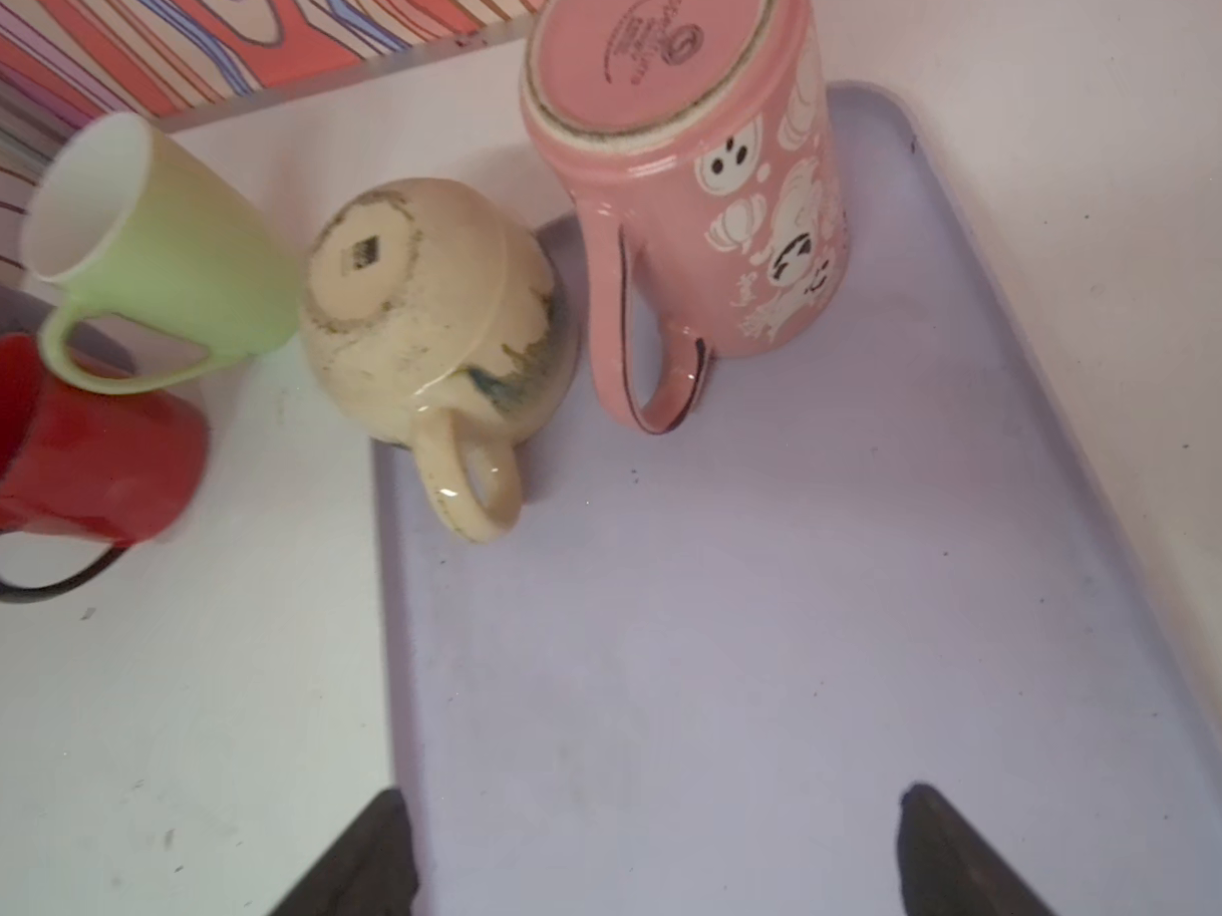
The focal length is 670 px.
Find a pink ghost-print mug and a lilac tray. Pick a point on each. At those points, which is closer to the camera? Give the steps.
Pink ghost-print mug: at (671, 80), depth ≈ 17.9 cm
Lilac tray: at (812, 603), depth ≈ 23.7 cm
Compare the depths: 17.9 < 23.7
Answer: pink ghost-print mug
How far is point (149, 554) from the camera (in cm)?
37.4
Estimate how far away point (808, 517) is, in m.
0.246
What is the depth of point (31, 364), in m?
0.339
